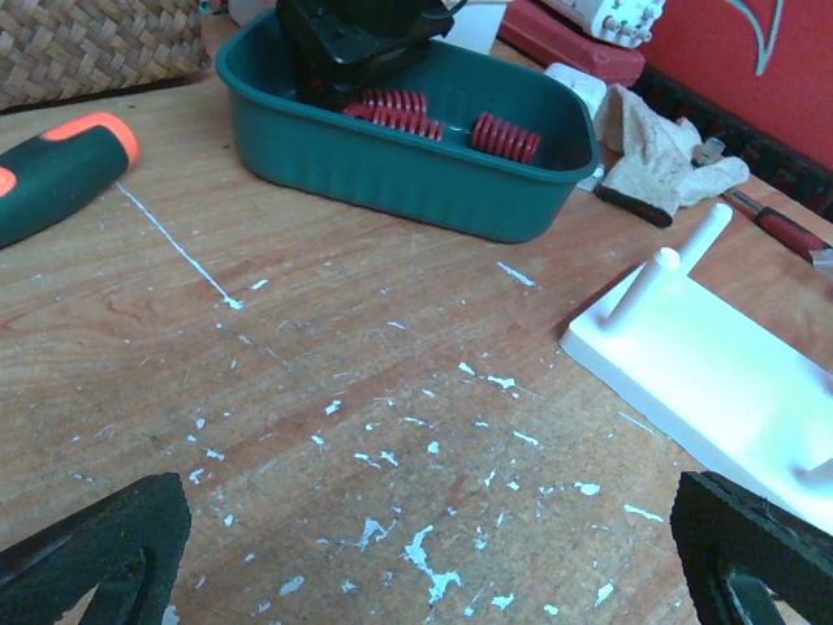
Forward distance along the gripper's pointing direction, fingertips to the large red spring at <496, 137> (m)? 0.35 meters
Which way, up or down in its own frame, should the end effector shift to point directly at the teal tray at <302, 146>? up
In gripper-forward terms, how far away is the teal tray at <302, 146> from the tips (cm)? 24 centimeters
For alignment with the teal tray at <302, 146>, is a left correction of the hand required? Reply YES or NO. YES
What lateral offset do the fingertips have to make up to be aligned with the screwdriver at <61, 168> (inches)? 7 inches left
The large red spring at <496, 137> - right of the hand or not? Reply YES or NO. YES
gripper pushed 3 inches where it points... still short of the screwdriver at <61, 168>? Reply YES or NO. YES
